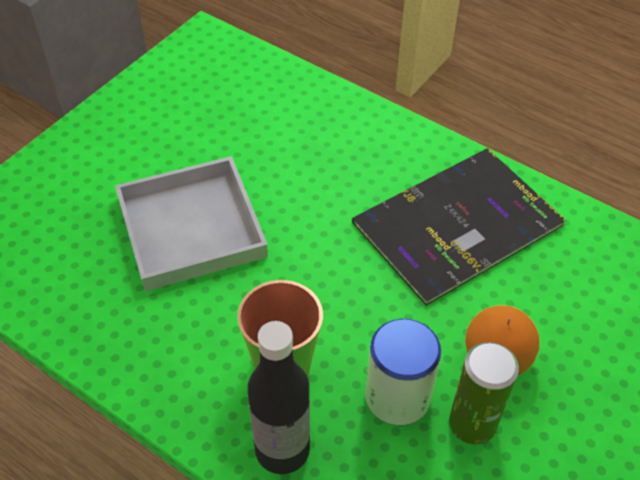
Operator: How much distance separates the camera from the tray seen at (190,223)? (Unit: cm)
Robot: ~112.0 cm.
Operator: Based on this photo, what's the distance between pixel (474,325) and the bottle seen at (279,403)? (Unit: cm)
Robot: ~27.3 cm.
Operator: Give an estimate of the distance between the can seen at (402,371) and pixel (565,144). (Unit: cm)
Robot: ~181.8 cm.
Operator: Please report the distance between the lens and the can seen at (402,371). (Unit: cm)
Robot: ~86.4 cm.
Operator: What's the z-distance of the bottle seen at (279,403) from the camera? (Unit: cm)
Robot: ~79.5 cm.
Operator: Tell me the distance from the camera to pixel (327,23). (Unit: cm)
Robot: ~285.7 cm.
Operator: I'd like to know the distance between the tray seen at (190,223) and the cup seen at (285,309). (Unit: cm)
Robot: ~22.7 cm.
Operator: does the cup seen at (285,309) exceed 200 cm in distance from the camera
Robot: No.
